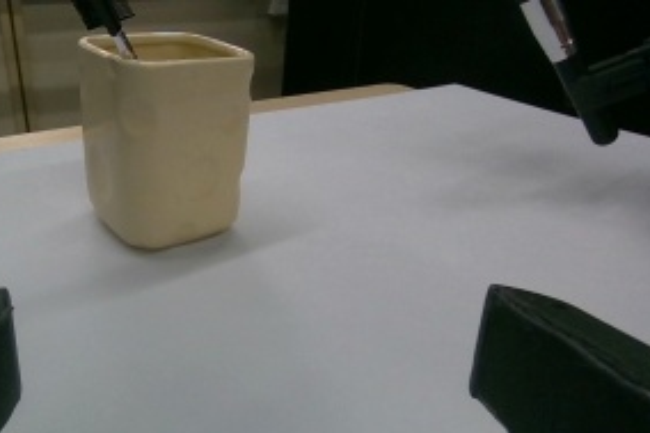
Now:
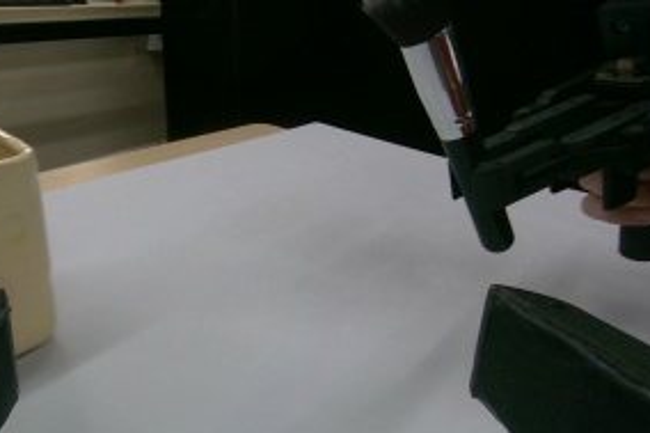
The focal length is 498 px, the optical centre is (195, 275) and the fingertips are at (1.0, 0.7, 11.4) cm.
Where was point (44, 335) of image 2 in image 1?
[226, 224]
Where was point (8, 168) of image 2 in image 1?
[237, 64]
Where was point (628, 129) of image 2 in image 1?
out of view
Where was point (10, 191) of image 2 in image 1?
[235, 84]
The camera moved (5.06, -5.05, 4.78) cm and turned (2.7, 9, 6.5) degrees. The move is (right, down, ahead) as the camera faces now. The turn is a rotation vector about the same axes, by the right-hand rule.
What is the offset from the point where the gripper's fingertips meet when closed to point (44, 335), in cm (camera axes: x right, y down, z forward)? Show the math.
Same point in image 1: (226, 224)
Lens distortion: small
With the camera's turn undone = (226, 224) rotated by (-2.7, -9, -6.5) degrees = (143, 249)
Disparity in x = 143 - 44 = 99 px
Pixels from centre = 143 - 195 = -52 px
Depth = (focal length × move right - pixels from centre × move ahead) / disparity = (498 × 5.06 - (-52) × 4.78) / 99 = (2519.88 - (-248.56)) / 99 = 2768.44 / 99 = 28.0 cm
Right of the camera = (x - centre x) × depth / focal length = (44 - 195) × 28.0 / 498 = -8.5 cm
Down from the camera = (y - centre y) × depth / focal length = (335 - 275) × 28.0 / 498 = 3.4 cm
Offset = (right, down, depth) - fingertips = (-8.5, 3.4, 28.0) - (1.0, 0.7, 11.4) = (-9.5, 2.7, 16.6) cm
Between the fingers? no
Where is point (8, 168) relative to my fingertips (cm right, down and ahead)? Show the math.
Same point in image 1: (237, 64)
Lens distortion: small
With the camera's turn undone = (237, 64) rotated by (-2.7, -9, -6.5) degrees = (136, 92)
Disparity in x = 136 - 8 = 128 px
Pixels from centre = 136 - 195 = -59 px
Depth = (focal length × move right - pixels from centre × move ahead) / disparity = (498 × 5.06 - (-59) × 4.78) / 128 = (2519.88 - (-282.02)) / 128 = 2801.9 / 128 = 21.9 cm
Right of the camera = (x - centre x) × depth / focal length = (8 - 195) × 21.9 / 498 = -8.2 cm
Down from the camera = (y - centre y) × depth / focal length = (168 - 275) × 21.9 / 498 = -4.7 cm
Offset = (right, down, depth) - fingertips = (-8.2, -4.7, 21.9) - (1.0, 0.7, 11.4) = (-9.2, -5.4, 10.5) cm
Between the fingers? no
